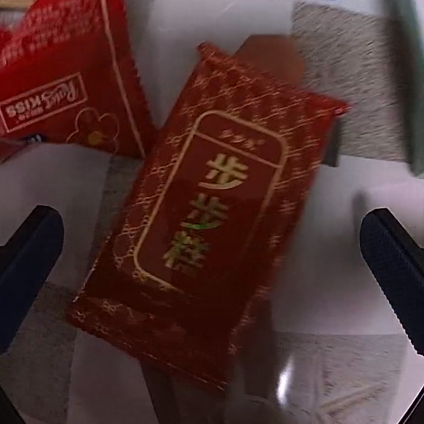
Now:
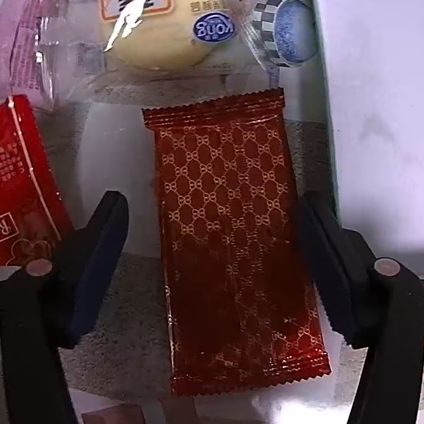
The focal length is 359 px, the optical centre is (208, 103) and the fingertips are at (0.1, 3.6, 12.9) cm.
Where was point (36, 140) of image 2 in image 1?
out of view
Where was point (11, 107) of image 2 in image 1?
out of view
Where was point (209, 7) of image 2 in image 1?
out of view
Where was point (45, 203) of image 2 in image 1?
[118, 71]
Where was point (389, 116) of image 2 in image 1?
out of view
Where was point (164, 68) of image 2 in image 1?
out of view
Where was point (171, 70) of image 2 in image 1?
out of view
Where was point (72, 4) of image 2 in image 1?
out of view
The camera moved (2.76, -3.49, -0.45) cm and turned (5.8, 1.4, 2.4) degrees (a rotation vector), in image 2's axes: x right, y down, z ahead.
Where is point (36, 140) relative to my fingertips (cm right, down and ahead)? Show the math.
In image 1: out of view, so can't triangulate
Estimated depth: about 11.6 cm
Right of the camera: about -6.1 cm
Down from the camera: about 1.3 cm
Offset = (right, down, depth) - fingertips = (-6.1, 1.3, 11.6) - (0.1, 3.6, 12.9) = (-6.2, -2.3, -1.3) cm
Between the fingers? no
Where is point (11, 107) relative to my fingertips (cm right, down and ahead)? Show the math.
In image 1: out of view, so can't triangulate
Estimated depth: about 10.9 cm
Right of the camera: about -6.7 cm
Down from the camera: about 0.1 cm
Offset = (right, down, depth) - fingertips = (-6.7, 0.1, 10.9) - (0.1, 3.6, 12.9) = (-6.8, -3.5, -2.0) cm
Between the fingers? no
